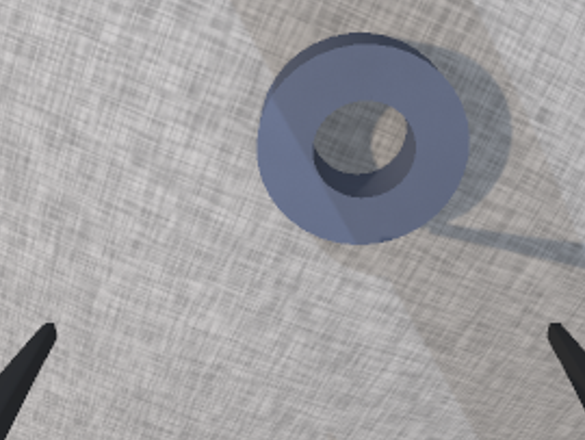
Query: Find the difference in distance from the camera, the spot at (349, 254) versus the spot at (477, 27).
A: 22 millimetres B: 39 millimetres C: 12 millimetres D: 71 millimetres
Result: B
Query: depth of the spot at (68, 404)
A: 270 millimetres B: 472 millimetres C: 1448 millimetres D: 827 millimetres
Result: A
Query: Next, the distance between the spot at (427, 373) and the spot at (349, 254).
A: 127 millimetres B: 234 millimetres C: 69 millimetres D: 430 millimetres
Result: C
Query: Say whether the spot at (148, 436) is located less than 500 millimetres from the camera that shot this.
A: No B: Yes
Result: B
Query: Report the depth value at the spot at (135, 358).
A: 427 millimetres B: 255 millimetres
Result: B
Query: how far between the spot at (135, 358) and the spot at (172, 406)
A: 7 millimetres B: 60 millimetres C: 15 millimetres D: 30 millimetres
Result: D
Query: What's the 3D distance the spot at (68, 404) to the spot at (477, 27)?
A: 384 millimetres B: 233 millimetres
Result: B
